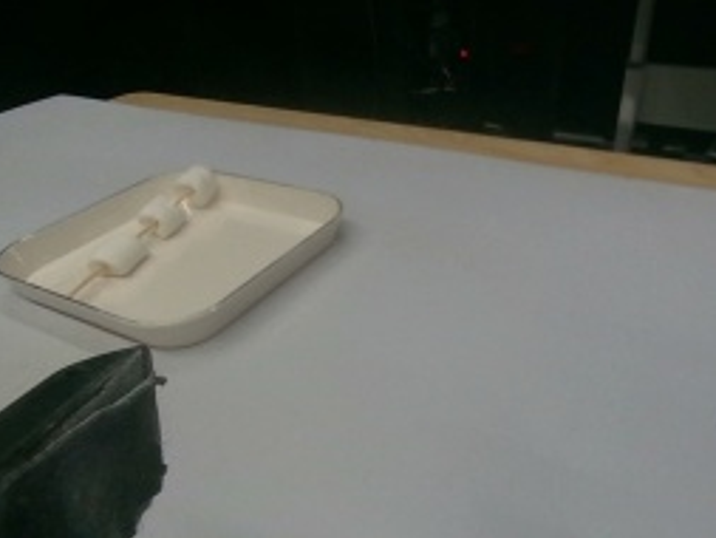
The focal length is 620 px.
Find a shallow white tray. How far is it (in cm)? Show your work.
Position in the image: (210, 270)
Edges: (65, 310), (317, 193)
Size in pixels = √((317 - 65)² + (310 - 193)²) = 278 px
Real size ≈ 15.5 cm
Depth = focal length × real size / size in pixels = 620 × 15.5 / 278 = 34.6 cm
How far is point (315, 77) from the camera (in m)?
1.502
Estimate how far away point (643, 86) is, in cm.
160.0
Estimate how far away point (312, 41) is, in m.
1.463
